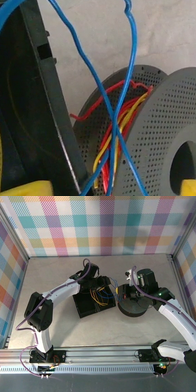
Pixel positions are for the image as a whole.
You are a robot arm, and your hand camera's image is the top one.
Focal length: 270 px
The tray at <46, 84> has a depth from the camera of 13.6 centimetres.
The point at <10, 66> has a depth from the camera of 15.6 centimetres.
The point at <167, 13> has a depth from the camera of 32.0 centimetres.
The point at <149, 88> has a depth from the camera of 30.5 centimetres.
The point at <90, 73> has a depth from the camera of 25.4 centimetres.
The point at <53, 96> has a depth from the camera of 14.0 centimetres.
